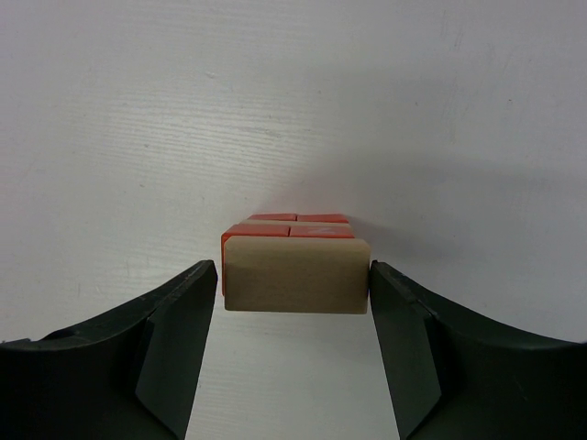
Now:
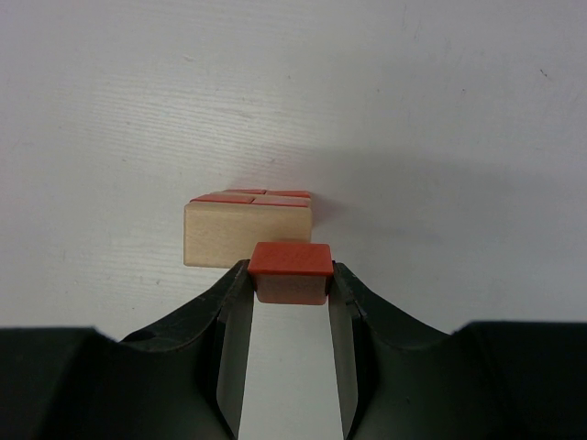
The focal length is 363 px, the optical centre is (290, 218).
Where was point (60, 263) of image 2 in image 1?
[74, 297]
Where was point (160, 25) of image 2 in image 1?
[179, 40]
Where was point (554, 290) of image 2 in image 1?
out of view
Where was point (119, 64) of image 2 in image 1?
[136, 83]
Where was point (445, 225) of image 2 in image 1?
[492, 248]
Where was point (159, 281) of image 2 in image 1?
hidden
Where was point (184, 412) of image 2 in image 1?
on the gripper
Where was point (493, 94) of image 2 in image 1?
[543, 104]
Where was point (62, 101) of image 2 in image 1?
[76, 124]
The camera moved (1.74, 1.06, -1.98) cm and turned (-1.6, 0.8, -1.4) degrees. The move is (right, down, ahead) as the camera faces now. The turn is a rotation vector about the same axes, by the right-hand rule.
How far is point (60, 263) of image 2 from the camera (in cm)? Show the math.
Same point in image 1: (74, 297)
Lens distortion: small
Corrected for the turn = (74, 297) rotated by (1.6, -0.8, 1.4) degrees = (67, 282)
Shift in y = 282 - 263 = 19 px
Pixels from centre = 282 - 218 = 64 px
Depth = (focal length · move down - pixels from centre · move ahead) / shift = (363 · 1.06 - 64 · (-1.98)) / 19 = (384.78 - (-126.72)) / 19 = 511.5 / 19 = 26.9 cm
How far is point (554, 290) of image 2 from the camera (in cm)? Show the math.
Same point in image 1: out of view, so can't triangulate
Depth ≈ 25.5 cm
